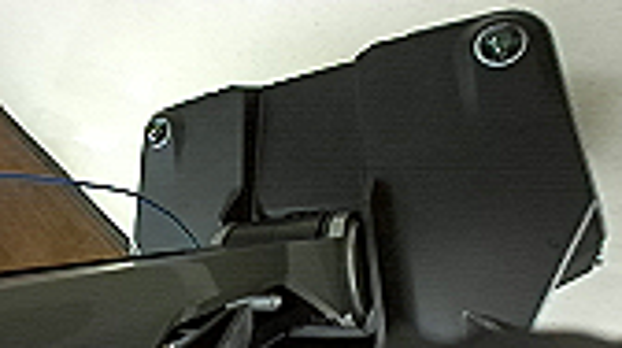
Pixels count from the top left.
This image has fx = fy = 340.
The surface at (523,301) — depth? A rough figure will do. About 35 centimetres.
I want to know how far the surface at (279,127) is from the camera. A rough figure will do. About 55 centimetres.
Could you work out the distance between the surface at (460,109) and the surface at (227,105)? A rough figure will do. About 35 centimetres.
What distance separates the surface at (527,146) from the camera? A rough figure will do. About 37 centimetres.
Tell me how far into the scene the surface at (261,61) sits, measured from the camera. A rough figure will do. About 85 centimetres.
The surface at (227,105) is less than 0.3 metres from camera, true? Nope.
